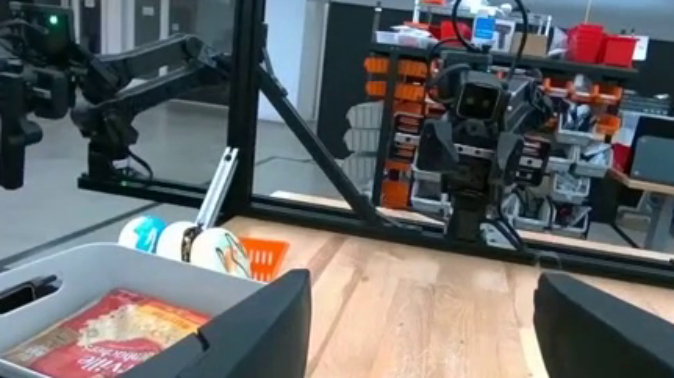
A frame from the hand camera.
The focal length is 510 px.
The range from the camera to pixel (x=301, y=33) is 15.0 feet.
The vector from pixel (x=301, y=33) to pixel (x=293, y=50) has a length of 0.5 feet.
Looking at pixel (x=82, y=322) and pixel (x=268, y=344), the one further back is pixel (x=82, y=322).
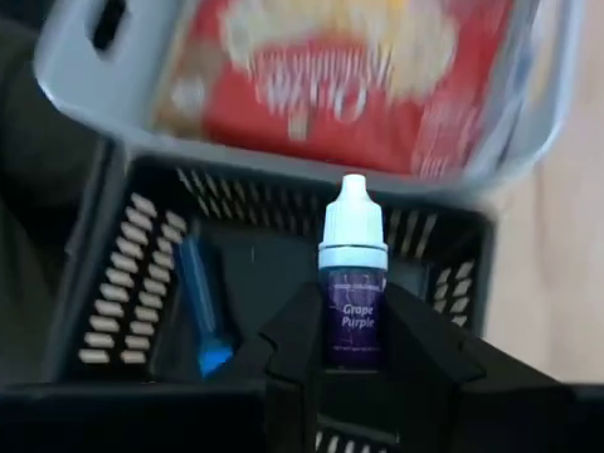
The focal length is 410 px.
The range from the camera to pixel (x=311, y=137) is 0.6 feet.
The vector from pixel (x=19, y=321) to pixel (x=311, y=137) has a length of 1.7 feet.
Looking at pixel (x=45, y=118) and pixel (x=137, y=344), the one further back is pixel (x=45, y=118).
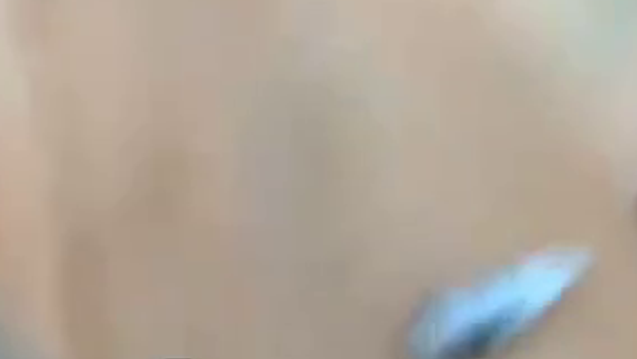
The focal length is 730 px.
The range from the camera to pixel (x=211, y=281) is 0.8 feet.
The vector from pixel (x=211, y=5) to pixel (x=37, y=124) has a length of 0.3 feet.
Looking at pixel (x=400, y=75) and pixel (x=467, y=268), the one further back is pixel (x=400, y=75).
